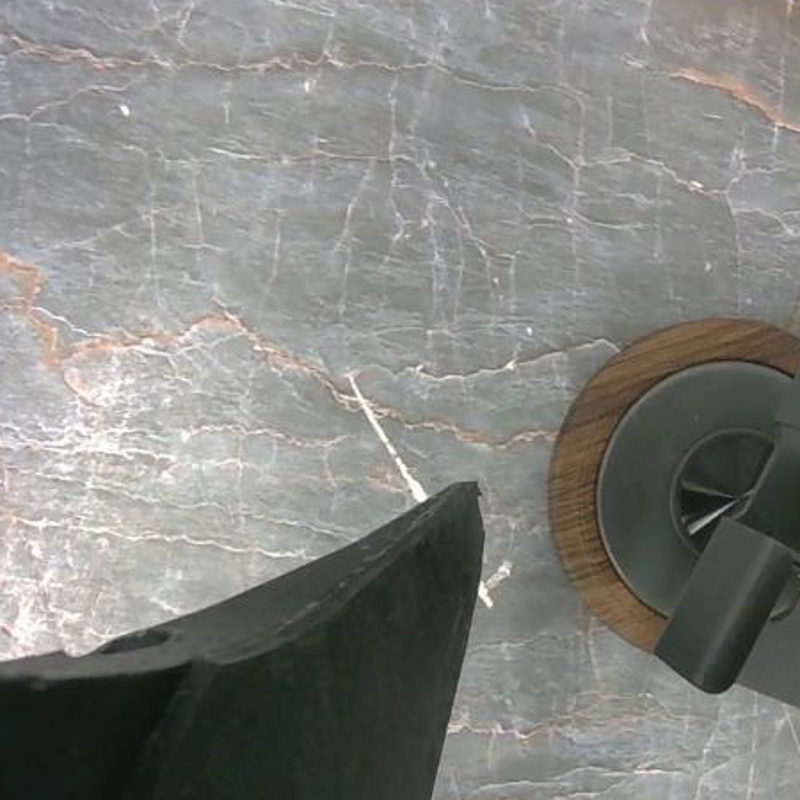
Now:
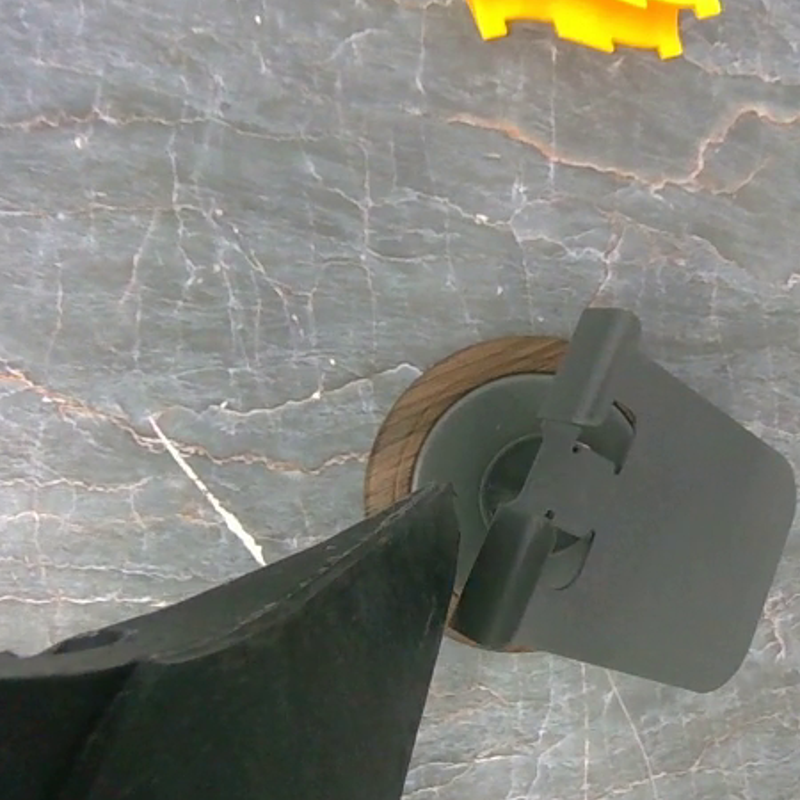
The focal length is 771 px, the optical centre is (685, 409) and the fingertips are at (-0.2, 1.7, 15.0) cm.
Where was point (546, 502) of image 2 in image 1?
[772, 518]
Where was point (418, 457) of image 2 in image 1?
[609, 443]
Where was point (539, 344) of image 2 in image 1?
[747, 329]
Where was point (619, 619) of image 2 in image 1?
out of view
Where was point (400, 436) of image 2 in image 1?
[592, 418]
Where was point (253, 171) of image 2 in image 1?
[468, 122]
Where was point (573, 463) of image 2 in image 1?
out of view
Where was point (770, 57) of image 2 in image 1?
out of view
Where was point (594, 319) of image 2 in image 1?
out of view
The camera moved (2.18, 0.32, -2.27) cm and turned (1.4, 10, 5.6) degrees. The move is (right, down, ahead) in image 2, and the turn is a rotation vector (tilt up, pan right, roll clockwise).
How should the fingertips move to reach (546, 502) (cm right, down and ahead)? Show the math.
Same point in image 1: (772, 518)
Lens distortion: small
With the camera's turn undone = (772, 518) rotated by (-1.4, -10, -5.6) degrees = (648, 534)
Disparity in x = 648 - 546 = 102 px
Pixels from centre = 648 - 685 = -37 px
Depth = (focal length * move right - pixels from centre * move ahead) / disparity = (771 * 2.18 - (-37) * (-2.27)) / 102 = (1680.78 - 83.99) / 102 = 1596.79 / 102 = 15.7 cm
Right of the camera = (x - centre x) * depth / focal length = (546 - 685) * 15.7 / 771 = -2.8 cm
Down from the camera = (y - centre y) * depth / focal length = (502 - 409) * 15.7 / 771 = 1.9 cm
Offset = (right, down, depth) - fingertips = (-2.8, 1.9, 15.7) - (-0.2, 1.7, 15.0) = (-2.6, 0.2, 0.7) cm
Between the fingers? maybe
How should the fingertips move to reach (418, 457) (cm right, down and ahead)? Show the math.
Same point in image 1: (609, 443)
Lens distortion: small
With the camera's turn undone = (609, 443) rotated by (-1.4, -10, -5.6) degrees = (474, 478)
Disparity in x = 474 - 418 = 56 px
Pixels from centre = 474 - 685 = -211 px
Depth = (focal length * move right - pixels from centre * move ahead) / disparity = (771 * 2.18 - (-211) * (-2.27)) / 56 = (1680.78 - 478.97) / 56 = 1201.81 / 56 = 21.5 cm
Right of the camera = (x - centre x) * depth / focal length = (418 - 685) * 21.5 / 771 = -7.4 cm
Down from the camera = (y - centre y) * depth / focal length = (457 - 409) * 21.5 / 771 = 1.3 cm
Offset = (right, down, depth) - fingertips = (-7.4, 1.3, 21.5) - (-0.2, 1.7, 15.0) = (-7.2, -0.4, 6.5) cm
Between the fingers? no
